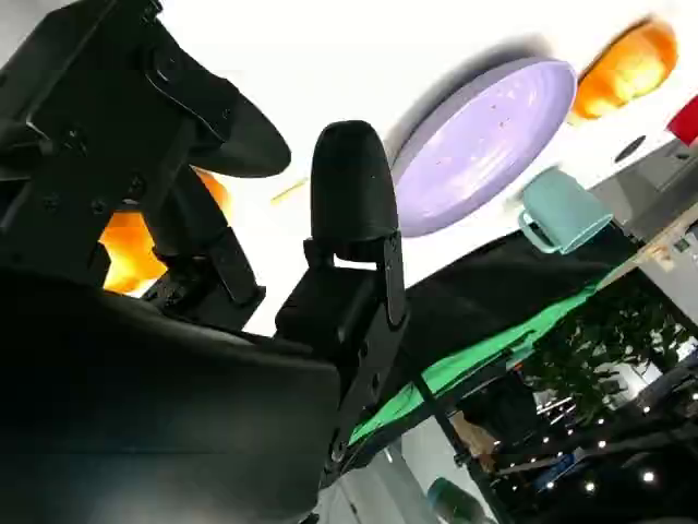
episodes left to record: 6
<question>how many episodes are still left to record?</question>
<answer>There are 6 episodes left to record.</answer>
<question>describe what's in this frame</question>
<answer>A black gripper reaches over a white table holding a light purple plate, a teal mug and orange-brown bread-like items, with a dark, cluttered room behind.</answer>
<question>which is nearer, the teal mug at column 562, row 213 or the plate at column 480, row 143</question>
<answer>the plate</answer>
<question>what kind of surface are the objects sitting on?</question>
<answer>a bright white tabletop</answer>
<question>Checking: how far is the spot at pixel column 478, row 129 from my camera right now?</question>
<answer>36.8 cm</answer>
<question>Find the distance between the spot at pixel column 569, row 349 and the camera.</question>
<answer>391.1 cm</answer>
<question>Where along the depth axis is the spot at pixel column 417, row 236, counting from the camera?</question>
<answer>42.6 cm</answer>
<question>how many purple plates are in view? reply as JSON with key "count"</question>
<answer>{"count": 1}</answer>
